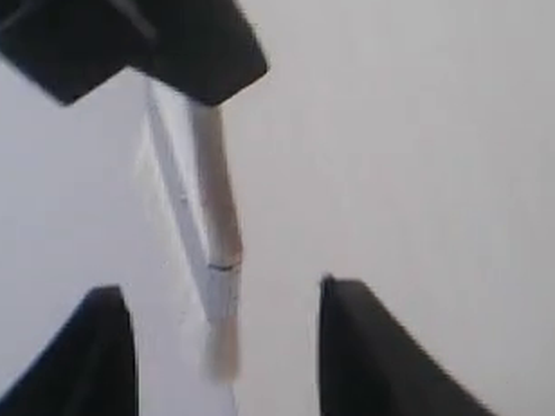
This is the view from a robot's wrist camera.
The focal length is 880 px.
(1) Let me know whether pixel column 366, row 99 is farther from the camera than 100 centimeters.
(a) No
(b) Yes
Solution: (a) No
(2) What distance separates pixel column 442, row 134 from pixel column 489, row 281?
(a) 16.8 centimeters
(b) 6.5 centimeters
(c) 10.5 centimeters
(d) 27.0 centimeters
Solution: (b) 6.5 centimeters
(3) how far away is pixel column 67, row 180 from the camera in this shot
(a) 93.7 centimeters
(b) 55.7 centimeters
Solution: (b) 55.7 centimeters
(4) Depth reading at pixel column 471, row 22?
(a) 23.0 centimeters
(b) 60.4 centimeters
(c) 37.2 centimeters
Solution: (c) 37.2 centimeters
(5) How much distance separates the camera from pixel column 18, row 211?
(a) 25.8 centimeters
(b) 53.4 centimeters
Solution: (b) 53.4 centimeters
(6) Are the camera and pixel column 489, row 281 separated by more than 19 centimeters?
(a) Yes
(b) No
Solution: (a) Yes
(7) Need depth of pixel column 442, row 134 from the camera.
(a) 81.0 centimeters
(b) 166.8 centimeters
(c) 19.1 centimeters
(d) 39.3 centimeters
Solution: (d) 39.3 centimeters
